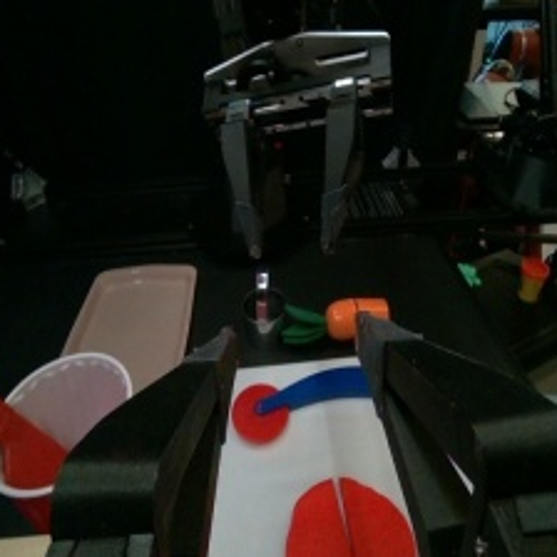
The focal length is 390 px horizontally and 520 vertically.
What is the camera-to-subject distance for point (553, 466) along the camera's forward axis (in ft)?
0.232

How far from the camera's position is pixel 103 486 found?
0.232 ft

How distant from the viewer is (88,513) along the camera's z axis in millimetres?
70

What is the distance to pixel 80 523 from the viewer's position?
70 millimetres

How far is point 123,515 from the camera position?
0.070 m

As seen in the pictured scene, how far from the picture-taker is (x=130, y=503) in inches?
2.75

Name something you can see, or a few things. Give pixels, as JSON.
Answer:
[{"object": "board", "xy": [307, 441]}, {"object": "blue utensil", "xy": [317, 391]}]

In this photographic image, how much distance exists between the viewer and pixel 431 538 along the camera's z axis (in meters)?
0.099
